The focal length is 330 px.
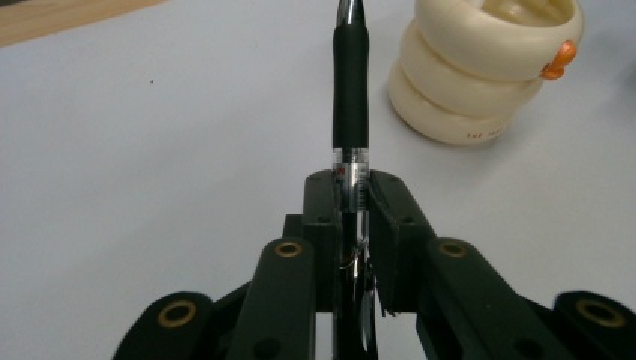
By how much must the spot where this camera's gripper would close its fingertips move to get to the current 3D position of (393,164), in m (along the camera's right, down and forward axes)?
(0.047, -0.019, 0.130)

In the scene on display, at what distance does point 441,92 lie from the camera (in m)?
0.213

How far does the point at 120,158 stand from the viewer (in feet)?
0.732

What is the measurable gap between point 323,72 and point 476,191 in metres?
0.160

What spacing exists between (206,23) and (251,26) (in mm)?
42

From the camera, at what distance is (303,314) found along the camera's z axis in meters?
0.052

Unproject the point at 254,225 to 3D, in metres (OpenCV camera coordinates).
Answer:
(-0.041, 0.029, 0.208)

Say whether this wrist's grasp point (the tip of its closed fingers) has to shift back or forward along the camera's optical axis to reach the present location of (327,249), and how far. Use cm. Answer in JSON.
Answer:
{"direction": "back", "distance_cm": 4.0}

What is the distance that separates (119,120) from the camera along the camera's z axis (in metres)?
0.239

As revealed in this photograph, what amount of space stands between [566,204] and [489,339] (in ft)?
0.820

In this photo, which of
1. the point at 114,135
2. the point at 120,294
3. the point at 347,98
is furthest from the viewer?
the point at 114,135

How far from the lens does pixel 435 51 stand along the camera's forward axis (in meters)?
0.200

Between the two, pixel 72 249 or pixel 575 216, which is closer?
pixel 72 249

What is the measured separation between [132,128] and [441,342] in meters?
0.246

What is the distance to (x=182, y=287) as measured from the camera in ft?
0.604

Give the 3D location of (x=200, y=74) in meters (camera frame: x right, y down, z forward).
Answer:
(-0.099, -0.089, 0.272)

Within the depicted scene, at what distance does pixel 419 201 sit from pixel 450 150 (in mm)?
57

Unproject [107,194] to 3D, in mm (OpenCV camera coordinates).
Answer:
(-136, 9, 208)

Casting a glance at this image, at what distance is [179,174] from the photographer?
0.221 m

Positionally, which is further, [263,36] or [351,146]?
[263,36]

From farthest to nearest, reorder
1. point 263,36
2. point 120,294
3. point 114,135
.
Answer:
point 263,36 > point 114,135 > point 120,294

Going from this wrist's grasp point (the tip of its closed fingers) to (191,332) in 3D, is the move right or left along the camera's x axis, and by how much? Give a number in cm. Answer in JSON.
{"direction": "left", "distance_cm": 3.0}

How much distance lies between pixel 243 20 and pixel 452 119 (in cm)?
21.8

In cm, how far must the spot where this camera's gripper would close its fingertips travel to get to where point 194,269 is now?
12.1

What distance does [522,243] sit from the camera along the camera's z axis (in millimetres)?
219

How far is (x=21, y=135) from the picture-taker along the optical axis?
224 mm

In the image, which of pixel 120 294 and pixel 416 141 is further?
pixel 416 141
